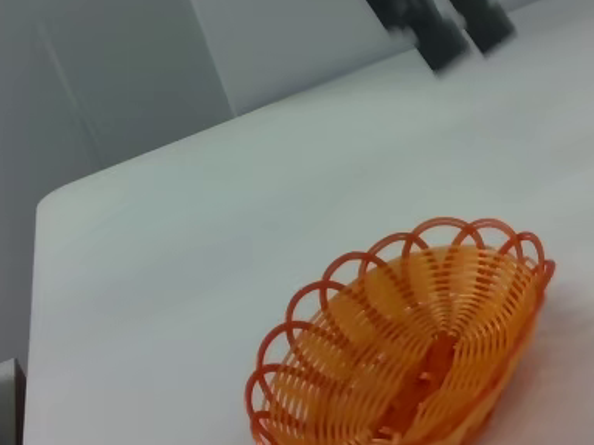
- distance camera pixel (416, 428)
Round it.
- Looks like 44 centimetres.
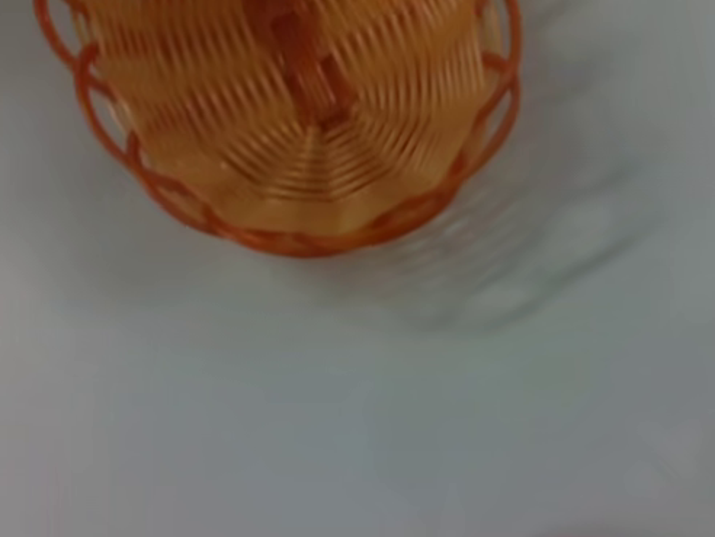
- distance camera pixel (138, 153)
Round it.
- Looks like 24 centimetres.
